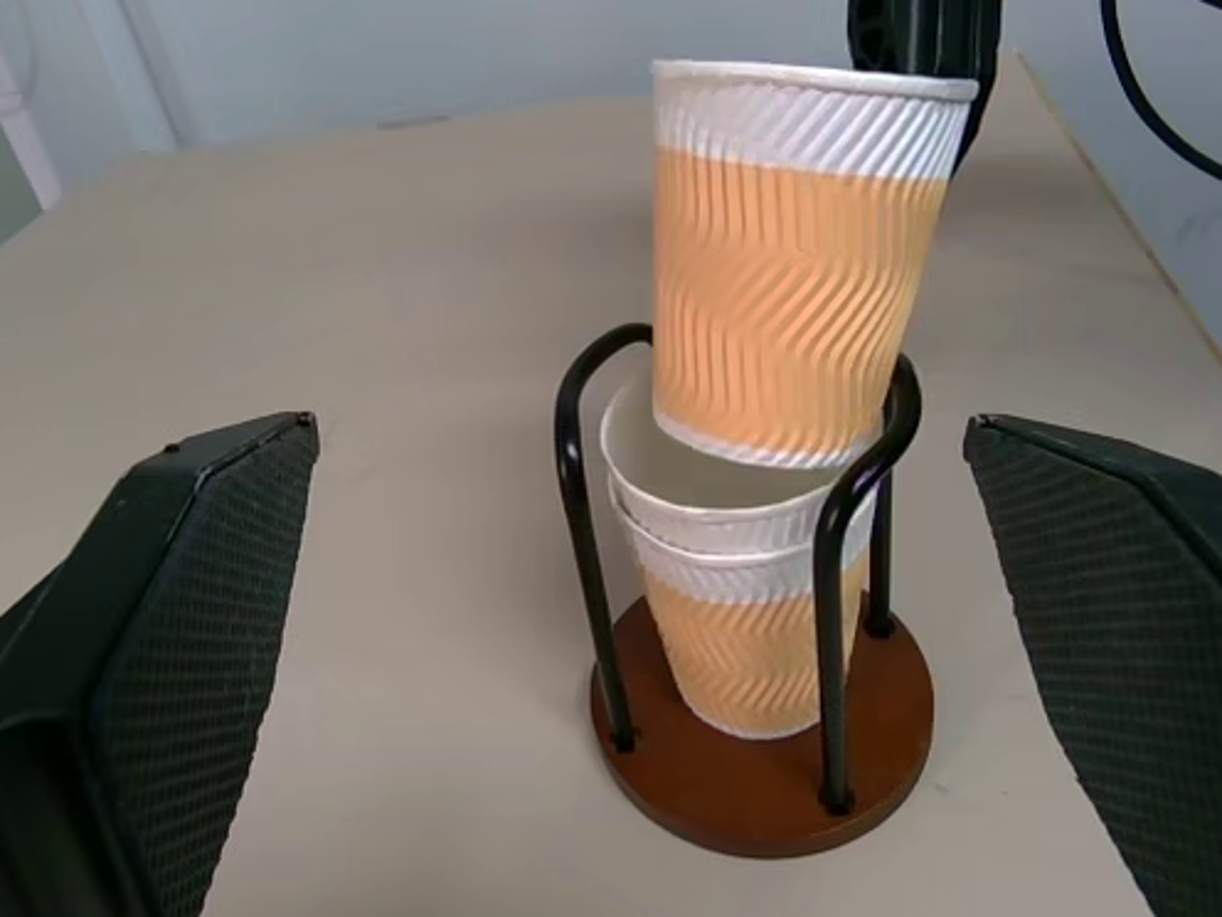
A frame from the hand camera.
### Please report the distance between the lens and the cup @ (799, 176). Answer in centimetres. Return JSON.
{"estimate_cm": 19.2}

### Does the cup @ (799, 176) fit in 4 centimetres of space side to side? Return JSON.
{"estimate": false}

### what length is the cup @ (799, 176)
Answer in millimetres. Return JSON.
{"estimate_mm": 87}

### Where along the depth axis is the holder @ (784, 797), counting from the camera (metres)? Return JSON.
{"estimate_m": 0.258}

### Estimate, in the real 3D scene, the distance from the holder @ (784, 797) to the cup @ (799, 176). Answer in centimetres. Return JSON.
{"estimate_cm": 16.7}

